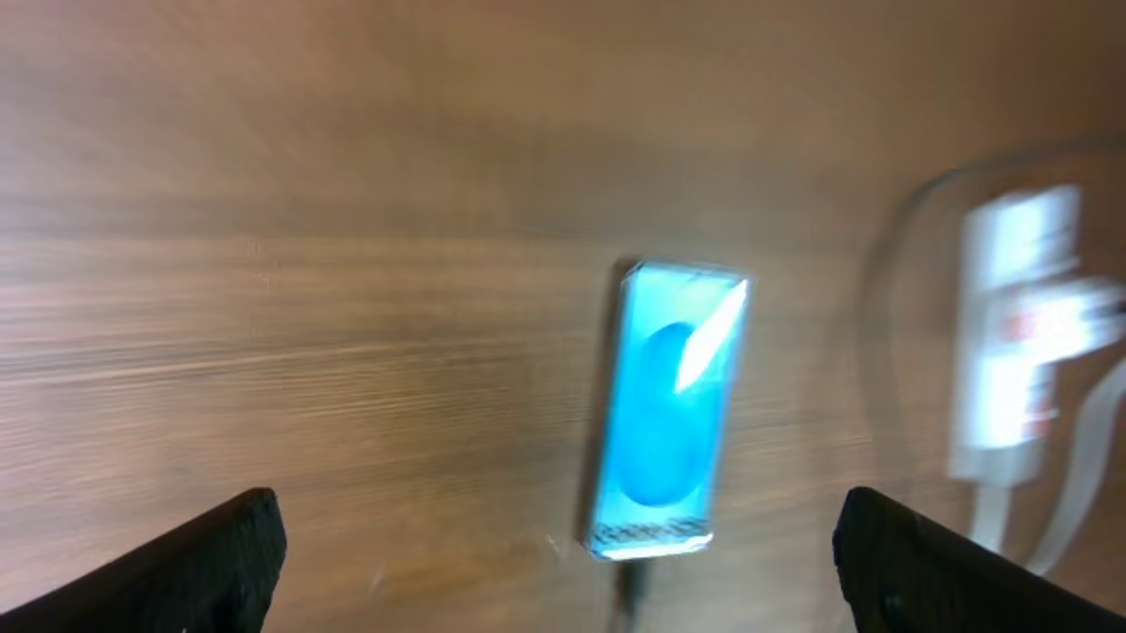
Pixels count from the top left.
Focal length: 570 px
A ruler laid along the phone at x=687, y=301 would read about 14.7 cm.
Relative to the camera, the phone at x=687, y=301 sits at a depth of 27.6 cm.
